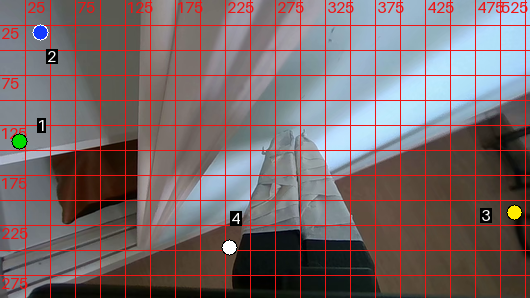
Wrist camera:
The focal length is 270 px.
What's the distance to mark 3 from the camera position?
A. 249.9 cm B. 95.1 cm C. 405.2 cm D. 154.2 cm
D

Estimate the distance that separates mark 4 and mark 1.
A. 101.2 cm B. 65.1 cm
B

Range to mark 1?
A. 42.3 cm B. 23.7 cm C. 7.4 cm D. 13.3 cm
B

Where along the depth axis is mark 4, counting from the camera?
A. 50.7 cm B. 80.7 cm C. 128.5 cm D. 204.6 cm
B

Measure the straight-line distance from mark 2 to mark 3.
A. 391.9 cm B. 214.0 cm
B

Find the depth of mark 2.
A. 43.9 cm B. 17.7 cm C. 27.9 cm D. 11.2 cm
C

